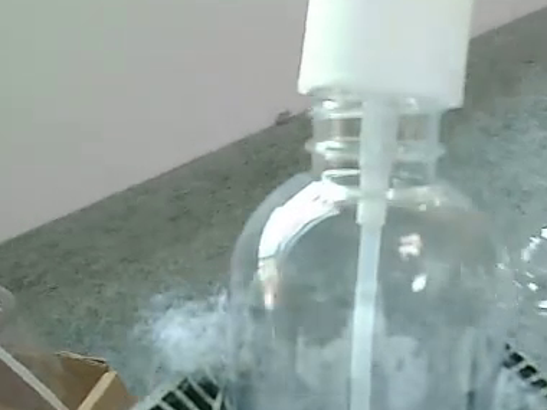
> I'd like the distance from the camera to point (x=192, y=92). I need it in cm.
About 47.5 cm.
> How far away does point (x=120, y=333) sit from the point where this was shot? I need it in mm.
About 338 mm from the camera.
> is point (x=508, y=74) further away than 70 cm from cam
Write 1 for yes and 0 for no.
0
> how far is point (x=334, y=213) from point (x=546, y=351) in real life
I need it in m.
They're about 0.211 m apart.
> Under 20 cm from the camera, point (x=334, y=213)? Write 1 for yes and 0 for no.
1
